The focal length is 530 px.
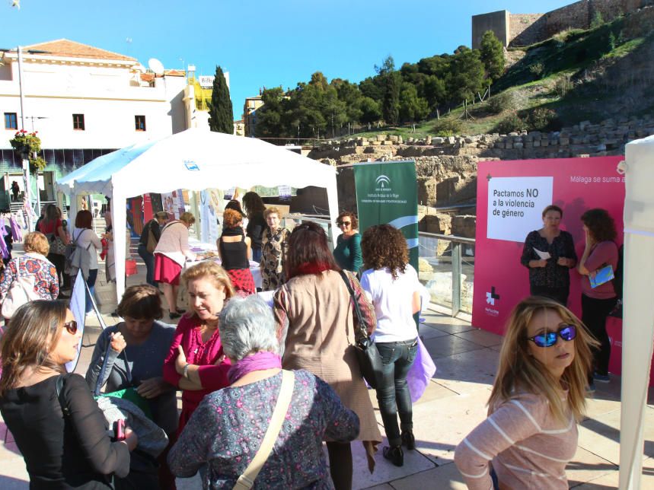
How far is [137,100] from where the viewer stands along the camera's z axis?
4531 centimetres

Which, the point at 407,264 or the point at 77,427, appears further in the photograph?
the point at 407,264

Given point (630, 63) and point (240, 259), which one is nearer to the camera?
point (240, 259)

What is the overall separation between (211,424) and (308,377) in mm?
418

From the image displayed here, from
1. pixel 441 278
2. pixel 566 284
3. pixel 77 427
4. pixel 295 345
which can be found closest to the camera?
pixel 77 427

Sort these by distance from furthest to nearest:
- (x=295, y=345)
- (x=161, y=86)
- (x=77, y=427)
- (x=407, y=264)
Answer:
1. (x=161, y=86)
2. (x=407, y=264)
3. (x=295, y=345)
4. (x=77, y=427)

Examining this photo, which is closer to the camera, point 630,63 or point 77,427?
point 77,427

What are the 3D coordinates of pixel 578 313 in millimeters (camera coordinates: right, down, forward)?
(2730, 750, 5902)

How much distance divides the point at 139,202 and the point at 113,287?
7125 mm

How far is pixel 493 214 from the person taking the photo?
6.93 m

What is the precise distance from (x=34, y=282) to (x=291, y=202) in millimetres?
31579

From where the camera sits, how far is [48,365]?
210cm

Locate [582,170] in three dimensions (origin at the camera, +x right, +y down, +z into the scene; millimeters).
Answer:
(2706, -797, 5764)

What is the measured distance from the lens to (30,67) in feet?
143

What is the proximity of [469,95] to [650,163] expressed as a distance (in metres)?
58.4

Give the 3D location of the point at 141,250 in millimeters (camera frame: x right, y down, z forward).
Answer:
(-3458, 107, 9820)

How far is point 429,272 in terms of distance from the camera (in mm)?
9899

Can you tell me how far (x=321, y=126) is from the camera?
54.8m

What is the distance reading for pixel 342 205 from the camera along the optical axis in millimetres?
31886

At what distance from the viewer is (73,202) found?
9.88 meters

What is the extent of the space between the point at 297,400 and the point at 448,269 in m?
8.66

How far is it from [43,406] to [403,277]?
2582 millimetres

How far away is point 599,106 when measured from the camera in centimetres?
4642
